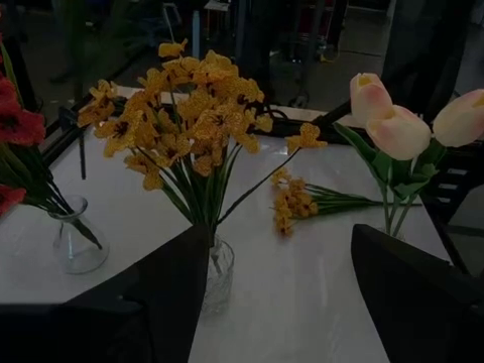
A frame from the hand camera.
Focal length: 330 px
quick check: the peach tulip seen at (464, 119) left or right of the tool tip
right

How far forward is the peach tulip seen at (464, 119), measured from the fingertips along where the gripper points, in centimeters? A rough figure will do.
approx. 13 cm

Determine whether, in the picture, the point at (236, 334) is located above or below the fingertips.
below

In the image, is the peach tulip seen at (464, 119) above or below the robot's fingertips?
above

